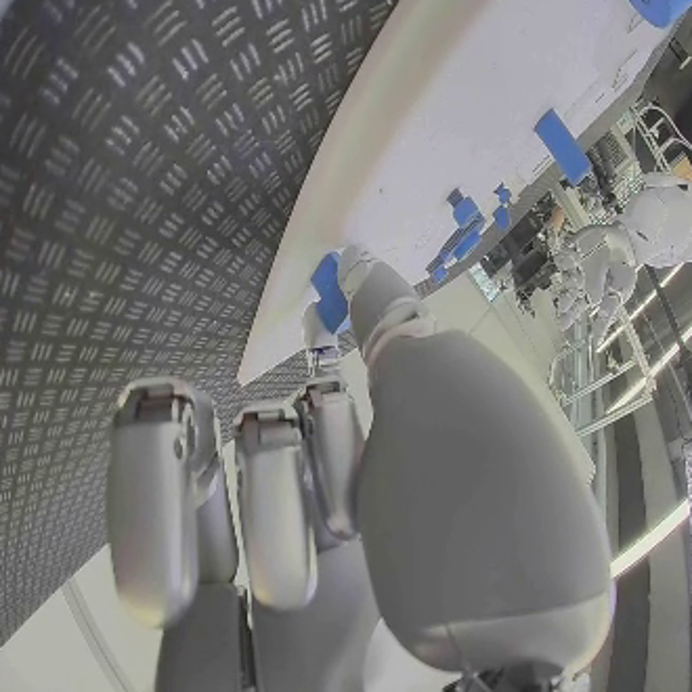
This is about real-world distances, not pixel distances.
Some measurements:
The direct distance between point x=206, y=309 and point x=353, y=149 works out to 3 in.
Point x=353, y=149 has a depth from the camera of 3 in.
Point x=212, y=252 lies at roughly 4 in from the camera.
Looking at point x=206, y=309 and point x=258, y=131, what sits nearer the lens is point x=258, y=131.
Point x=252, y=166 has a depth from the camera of 3 in.
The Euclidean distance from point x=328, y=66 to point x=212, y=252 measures 2 in.
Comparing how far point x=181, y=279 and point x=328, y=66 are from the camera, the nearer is point x=328, y=66.
